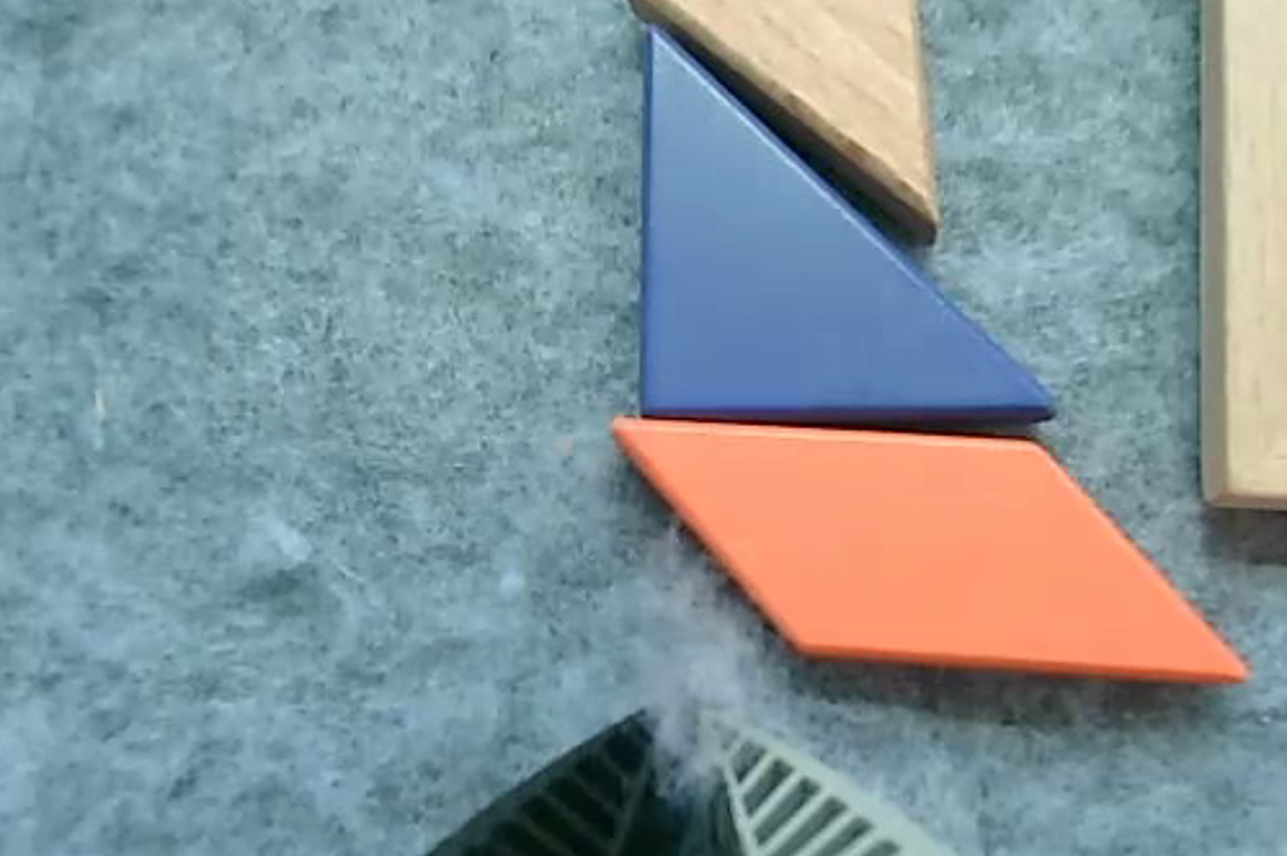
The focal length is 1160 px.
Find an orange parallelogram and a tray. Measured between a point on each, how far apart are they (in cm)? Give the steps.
Orange parallelogram: at (927, 555), depth: about 12.5 cm
Tray: at (1257, 204), depth: about 13.0 cm
Offset in the image plane: about 5.4 cm
Depth offset = 13.0 - 12.5 = 0.5 cm
Total distance = sqrt(offset in the image plane^2 + depth offset^2) = sqrt(5.4^2 + 0.5^2) = 5.4 cm
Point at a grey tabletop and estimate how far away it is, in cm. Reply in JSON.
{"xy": [243, 437], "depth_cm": 14.1}
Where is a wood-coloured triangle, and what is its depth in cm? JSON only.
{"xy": [824, 52], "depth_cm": 13.3}
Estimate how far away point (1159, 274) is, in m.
0.137
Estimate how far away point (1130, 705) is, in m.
0.131
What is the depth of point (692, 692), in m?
0.134
